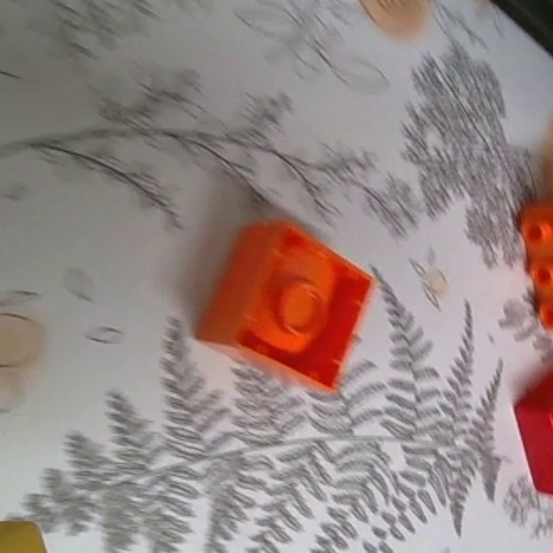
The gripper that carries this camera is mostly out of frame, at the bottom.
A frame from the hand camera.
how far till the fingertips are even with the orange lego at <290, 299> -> 71 mm.
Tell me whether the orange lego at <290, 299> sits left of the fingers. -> Yes.
